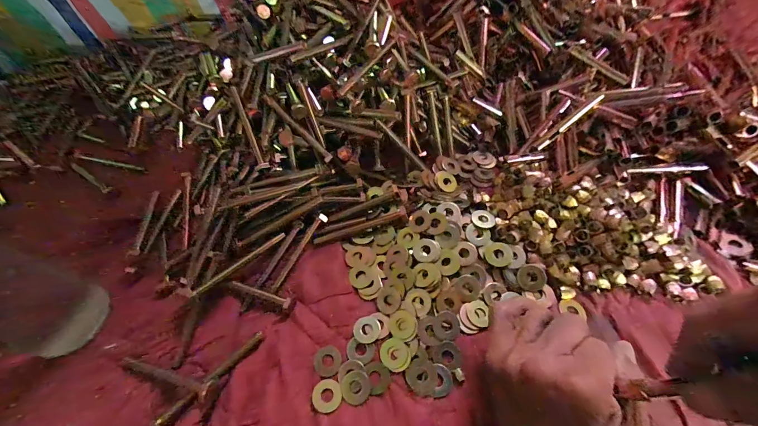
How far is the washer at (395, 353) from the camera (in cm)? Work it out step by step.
Edges: (395, 337), (395, 372)
Real size ≈ 3.0 cm
Size in pixels = 372 − 337 = 35 px
Focal length ≈ 330 px
Depth = focal length × real size / size in pixels = 330 × 3.0 / 35 = 28.3 cm
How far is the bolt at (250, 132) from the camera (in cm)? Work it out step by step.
Edges: (231, 85), (264, 167)
Real size ≈ 10.2 cm
Size in pixels = √((264 − 231)² + (167 − 85)²) = 88 px
Depth = focal length × real size / size in pixels = 330 × 10.2 / 88 = 38.2 cm
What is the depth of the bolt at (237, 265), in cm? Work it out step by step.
Edges: (179, 294), (284, 237)
Real size ≈ 11.8 cm
Size in pixels = √((284 − 179)² + (294 − 237)²) = 119 px
Depth = focal length × real size / size in pixels = 330 × 11.8 / 119 = 32.7 cm
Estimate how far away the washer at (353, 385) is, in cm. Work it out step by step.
Edges: (356, 369), (356, 405)
Real size ≈ 3.0 cm
Size in pixels = 405 − 369 = 36 px
Depth = focal length × real size / size in pixels = 330 × 3.0 / 36 = 27.5 cm
